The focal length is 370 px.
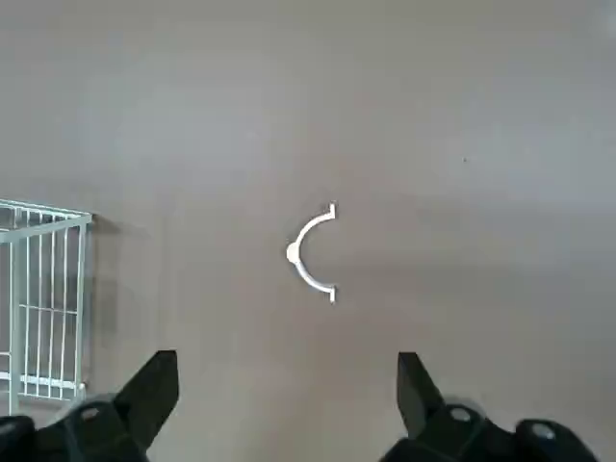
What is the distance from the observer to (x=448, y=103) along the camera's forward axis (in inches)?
21.63

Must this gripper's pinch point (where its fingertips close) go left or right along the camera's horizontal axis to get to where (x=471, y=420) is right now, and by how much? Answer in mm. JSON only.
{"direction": "right", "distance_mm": 49}

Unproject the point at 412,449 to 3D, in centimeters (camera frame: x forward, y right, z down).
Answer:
(7.7, 2.1, 4.4)

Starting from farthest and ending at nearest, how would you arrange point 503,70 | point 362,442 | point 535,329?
point 362,442 → point 535,329 → point 503,70

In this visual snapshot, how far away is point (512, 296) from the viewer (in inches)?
23.51

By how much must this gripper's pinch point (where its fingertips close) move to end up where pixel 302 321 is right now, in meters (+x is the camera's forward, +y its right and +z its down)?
(0.453, -0.003, 0.089)

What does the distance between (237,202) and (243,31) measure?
9.79 inches

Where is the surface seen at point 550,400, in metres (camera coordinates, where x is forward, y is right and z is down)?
(0.626, 0.407, 0.279)

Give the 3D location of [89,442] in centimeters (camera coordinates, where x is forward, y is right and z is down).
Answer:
(8.1, -4.8, 4.5)

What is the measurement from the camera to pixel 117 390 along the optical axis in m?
0.635

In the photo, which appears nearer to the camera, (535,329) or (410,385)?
(410,385)

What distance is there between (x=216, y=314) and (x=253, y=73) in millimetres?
379

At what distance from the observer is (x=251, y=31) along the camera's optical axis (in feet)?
1.761

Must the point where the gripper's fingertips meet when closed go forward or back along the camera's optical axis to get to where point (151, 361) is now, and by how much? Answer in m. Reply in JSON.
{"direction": "back", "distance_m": 0.029}

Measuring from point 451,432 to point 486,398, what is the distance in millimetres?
643

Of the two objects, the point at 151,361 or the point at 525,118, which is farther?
the point at 525,118

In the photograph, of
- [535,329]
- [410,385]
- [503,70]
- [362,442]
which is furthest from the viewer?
[362,442]

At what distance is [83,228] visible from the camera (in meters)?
0.585

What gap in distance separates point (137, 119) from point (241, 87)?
165 millimetres

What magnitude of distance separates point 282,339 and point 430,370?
0.252m

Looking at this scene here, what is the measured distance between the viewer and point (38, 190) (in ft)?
1.901

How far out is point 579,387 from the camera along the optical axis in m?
0.621

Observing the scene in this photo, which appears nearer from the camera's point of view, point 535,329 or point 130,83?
point 130,83

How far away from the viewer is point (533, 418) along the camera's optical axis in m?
0.632

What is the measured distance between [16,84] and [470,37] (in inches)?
26.44

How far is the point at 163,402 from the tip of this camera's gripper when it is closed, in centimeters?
5.1

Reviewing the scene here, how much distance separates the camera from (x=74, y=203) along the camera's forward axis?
0.582m
